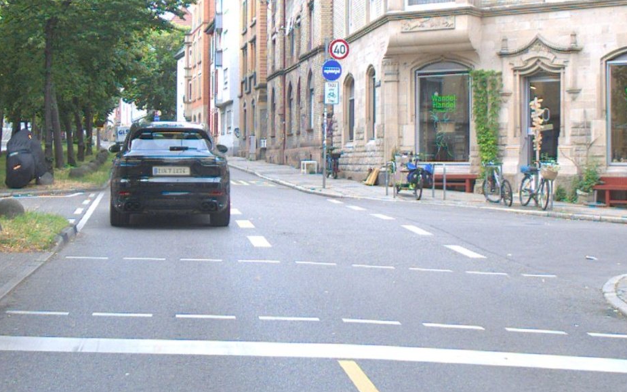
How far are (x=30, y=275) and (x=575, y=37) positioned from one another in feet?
73.9

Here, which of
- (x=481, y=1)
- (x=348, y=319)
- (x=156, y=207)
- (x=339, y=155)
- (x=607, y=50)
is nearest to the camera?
(x=348, y=319)

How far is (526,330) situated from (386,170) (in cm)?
2414

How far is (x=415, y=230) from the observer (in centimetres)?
1878

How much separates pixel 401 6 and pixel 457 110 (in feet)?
13.9

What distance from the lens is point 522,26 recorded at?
31471 mm

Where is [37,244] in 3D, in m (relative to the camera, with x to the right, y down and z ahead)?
(-3.46, 0.59, 13.57)

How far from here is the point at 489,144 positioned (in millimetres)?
31924

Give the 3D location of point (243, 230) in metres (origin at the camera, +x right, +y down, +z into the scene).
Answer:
(-1.10, 0.53, 17.20)

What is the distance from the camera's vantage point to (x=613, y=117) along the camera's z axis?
3032 centimetres

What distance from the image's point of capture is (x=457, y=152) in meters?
34.0

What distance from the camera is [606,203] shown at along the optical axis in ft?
96.8

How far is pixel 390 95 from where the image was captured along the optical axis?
33549mm

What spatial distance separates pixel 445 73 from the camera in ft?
108

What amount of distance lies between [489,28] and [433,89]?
5.87 m

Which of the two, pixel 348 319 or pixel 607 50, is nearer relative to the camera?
pixel 348 319

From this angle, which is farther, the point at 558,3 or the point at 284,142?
the point at 284,142

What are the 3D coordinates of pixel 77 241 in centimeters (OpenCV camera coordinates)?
(-327, 60, 1504)

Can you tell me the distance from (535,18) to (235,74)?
4806 centimetres

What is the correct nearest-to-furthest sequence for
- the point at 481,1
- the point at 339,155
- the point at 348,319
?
the point at 348,319, the point at 481,1, the point at 339,155

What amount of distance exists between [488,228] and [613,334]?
10124 mm

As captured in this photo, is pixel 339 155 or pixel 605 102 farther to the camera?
pixel 339 155

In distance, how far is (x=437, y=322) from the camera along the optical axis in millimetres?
9463
